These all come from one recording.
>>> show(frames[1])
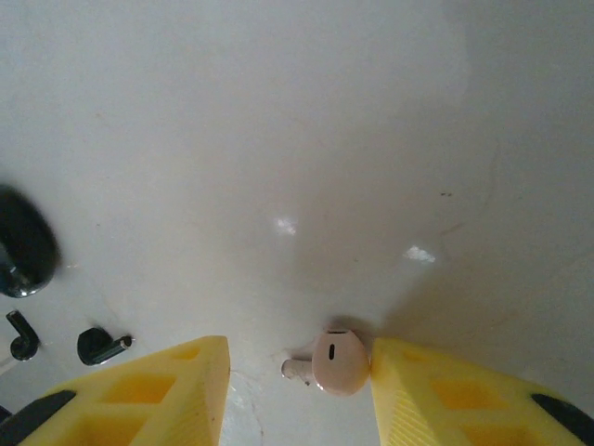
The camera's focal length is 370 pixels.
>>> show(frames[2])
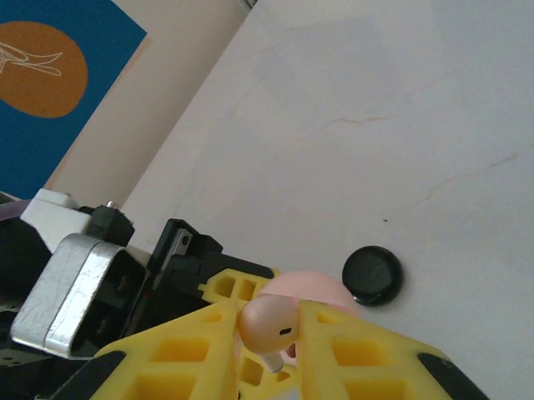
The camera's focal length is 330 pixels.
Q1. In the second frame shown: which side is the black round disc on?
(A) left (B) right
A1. B

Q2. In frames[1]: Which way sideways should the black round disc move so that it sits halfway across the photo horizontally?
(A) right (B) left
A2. A

